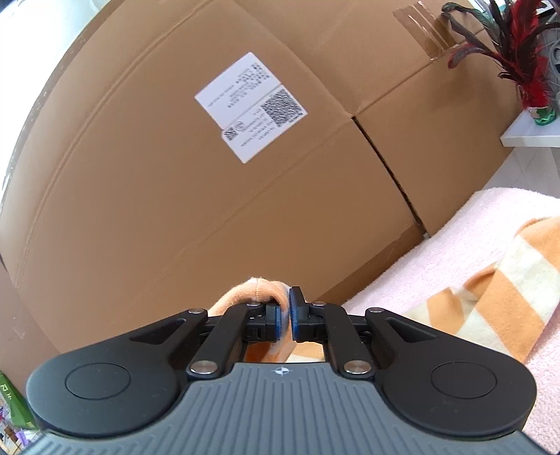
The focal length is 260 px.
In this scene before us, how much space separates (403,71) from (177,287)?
1.252 ft

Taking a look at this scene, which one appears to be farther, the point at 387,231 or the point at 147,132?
the point at 387,231

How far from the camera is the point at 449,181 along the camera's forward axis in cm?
28.0

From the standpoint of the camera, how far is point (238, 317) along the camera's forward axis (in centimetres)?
8.7

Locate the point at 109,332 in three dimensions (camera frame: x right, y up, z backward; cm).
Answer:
(-27.2, -16.2, -31.8)

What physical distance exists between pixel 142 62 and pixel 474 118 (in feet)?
1.440

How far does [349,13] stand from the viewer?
22.8 cm

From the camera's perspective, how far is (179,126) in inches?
9.87

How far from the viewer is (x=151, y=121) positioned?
24.8 cm

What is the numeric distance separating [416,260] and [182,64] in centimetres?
32.8

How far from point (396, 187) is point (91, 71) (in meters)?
0.424

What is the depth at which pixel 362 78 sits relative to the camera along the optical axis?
0.246 metres

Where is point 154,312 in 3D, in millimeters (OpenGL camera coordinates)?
(-173, -113, -308)

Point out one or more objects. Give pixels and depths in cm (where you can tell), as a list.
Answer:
- sleeve cuff [259, 290]
- cardboard box [174, 209]: 27.3 cm

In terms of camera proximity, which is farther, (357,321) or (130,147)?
(130,147)

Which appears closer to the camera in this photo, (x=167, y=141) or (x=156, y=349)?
(x=156, y=349)

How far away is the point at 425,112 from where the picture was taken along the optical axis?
0.851ft

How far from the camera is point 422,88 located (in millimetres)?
253
